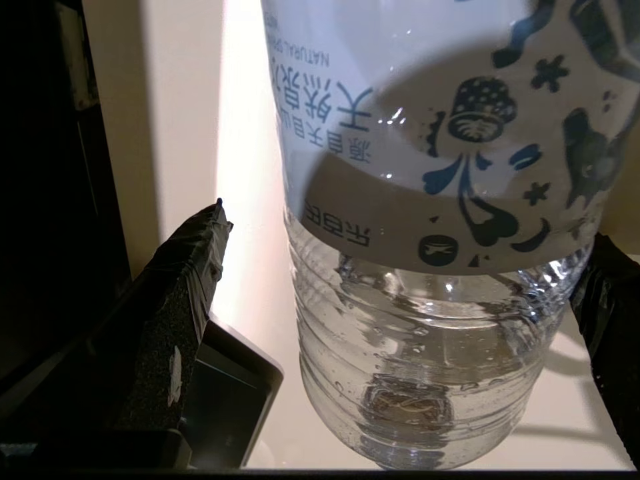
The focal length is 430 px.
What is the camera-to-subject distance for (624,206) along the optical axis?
12.5 cm

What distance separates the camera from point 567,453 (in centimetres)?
18.3

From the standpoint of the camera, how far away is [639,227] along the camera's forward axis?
12.6 cm

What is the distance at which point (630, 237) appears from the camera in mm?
129
